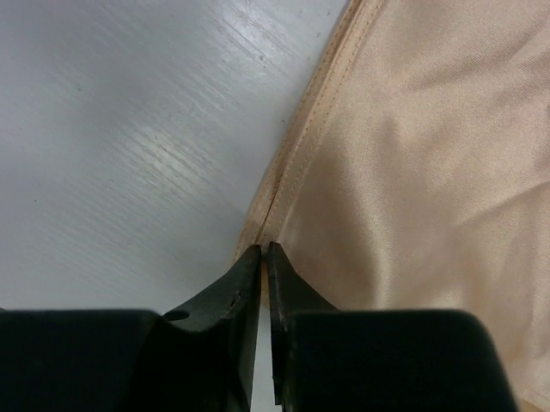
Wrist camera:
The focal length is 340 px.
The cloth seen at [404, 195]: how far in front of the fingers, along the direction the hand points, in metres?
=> 0.017 m.
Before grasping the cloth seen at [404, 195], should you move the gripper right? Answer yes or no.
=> Yes.
